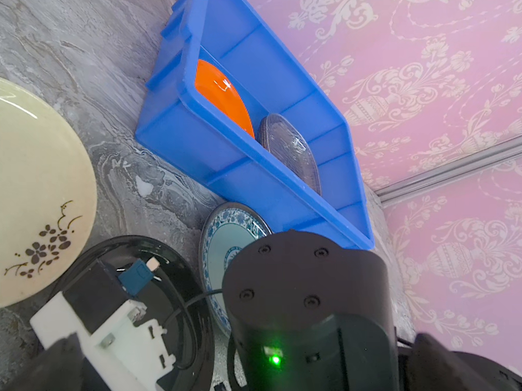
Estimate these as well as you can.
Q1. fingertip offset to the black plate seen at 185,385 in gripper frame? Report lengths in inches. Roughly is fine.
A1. 2 inches left, 8 inches down, 4 inches forward

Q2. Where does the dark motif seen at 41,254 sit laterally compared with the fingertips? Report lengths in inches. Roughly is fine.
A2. 6 inches left

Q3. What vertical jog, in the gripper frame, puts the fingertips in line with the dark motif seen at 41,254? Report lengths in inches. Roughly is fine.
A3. 3 inches down

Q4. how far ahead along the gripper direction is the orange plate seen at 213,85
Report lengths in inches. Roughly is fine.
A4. 15 inches

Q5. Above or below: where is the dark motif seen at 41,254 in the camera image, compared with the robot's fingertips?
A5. above

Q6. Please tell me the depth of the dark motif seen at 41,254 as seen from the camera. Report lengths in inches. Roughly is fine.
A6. 9 inches

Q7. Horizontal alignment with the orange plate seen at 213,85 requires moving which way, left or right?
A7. left

